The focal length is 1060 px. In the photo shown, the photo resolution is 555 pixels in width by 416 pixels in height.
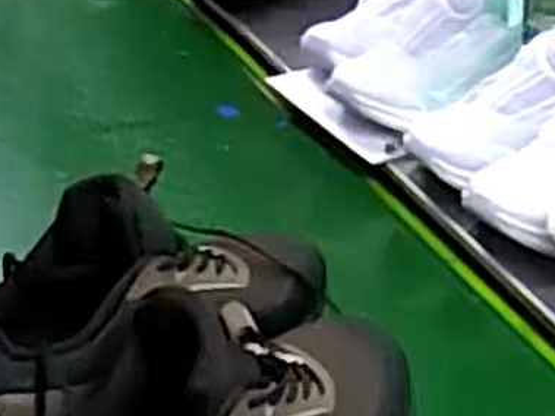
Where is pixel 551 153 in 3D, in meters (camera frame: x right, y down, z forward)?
(0.227, -0.047, 0.903)

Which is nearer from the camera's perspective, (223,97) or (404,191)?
(404,191)

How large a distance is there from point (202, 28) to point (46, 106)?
0.819ft

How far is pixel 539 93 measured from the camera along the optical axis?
3.140ft

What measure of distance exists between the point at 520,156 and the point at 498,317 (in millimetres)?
135

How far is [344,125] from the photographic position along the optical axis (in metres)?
1.04

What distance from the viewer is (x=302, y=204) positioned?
1.00 meters

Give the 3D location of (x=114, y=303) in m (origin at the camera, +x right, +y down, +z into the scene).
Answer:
(-0.096, 0.056, 0.626)

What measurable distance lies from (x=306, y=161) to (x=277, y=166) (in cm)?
3.1

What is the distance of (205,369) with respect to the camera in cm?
55.0

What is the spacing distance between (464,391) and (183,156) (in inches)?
13.73

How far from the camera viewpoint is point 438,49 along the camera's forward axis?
1060mm

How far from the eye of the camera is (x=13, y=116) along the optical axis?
110.1 centimetres

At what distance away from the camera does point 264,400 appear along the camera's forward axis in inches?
22.82

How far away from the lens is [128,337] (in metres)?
0.61

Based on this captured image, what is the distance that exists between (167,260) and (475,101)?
440 mm

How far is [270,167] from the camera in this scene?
103.3 cm

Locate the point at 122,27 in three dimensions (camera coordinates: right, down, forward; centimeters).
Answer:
(-19.8, -23.0, 132.7)

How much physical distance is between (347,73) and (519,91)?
0.593 feet
